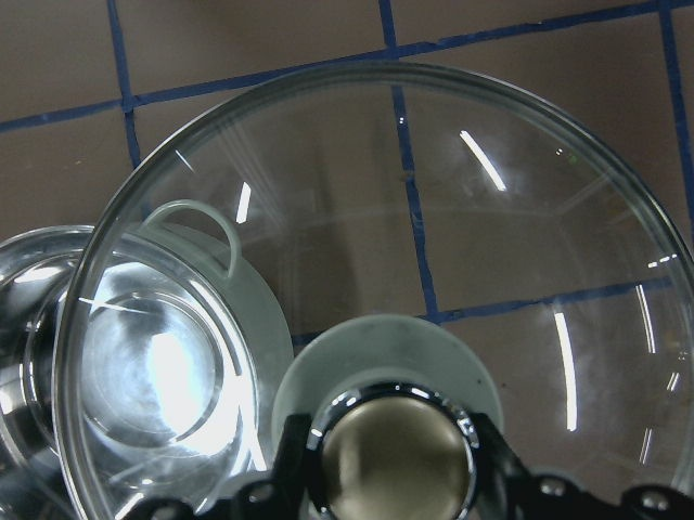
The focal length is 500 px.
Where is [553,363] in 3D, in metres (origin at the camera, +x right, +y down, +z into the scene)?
(0.180, 0.091, 0.445)

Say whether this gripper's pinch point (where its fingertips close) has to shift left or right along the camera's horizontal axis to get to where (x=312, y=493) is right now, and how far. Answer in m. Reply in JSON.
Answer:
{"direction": "left", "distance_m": 0.021}

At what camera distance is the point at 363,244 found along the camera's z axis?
0.450 meters

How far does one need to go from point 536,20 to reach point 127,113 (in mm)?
371

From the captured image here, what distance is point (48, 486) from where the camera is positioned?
0.391 m

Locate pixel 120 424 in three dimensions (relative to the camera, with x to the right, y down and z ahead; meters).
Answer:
(-0.187, 0.135, 0.413)

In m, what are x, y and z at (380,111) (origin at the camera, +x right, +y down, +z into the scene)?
(0.027, -0.129, 0.437)

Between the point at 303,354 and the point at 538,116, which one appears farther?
the point at 538,116

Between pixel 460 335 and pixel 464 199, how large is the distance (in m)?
0.120

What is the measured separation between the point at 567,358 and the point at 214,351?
303mm

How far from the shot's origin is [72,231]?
12.91 inches

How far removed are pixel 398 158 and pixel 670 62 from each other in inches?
9.75

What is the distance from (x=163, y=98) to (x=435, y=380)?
40.6 cm

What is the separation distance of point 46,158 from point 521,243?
1.432 feet

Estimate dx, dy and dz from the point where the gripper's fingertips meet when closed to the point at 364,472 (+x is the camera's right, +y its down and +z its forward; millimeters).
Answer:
(-8, -5, -35)

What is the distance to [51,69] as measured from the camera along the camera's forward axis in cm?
45.9

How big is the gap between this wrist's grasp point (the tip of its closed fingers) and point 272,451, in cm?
18.8

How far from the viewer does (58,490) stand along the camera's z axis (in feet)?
1.290

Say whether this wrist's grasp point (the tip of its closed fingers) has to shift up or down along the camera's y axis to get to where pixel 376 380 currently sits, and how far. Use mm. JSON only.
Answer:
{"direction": "up", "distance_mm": 25}

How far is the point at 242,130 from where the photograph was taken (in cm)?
19.3

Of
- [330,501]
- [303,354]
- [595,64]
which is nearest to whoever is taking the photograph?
[330,501]

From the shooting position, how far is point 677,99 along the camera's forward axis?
1.418 ft

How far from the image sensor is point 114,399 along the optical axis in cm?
41.6

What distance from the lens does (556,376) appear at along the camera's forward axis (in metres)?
0.445

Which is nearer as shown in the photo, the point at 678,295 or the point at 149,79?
the point at 678,295

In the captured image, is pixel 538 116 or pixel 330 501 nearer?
pixel 330 501

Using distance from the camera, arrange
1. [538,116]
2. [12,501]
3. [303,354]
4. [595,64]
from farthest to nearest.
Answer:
[595,64], [12,501], [538,116], [303,354]
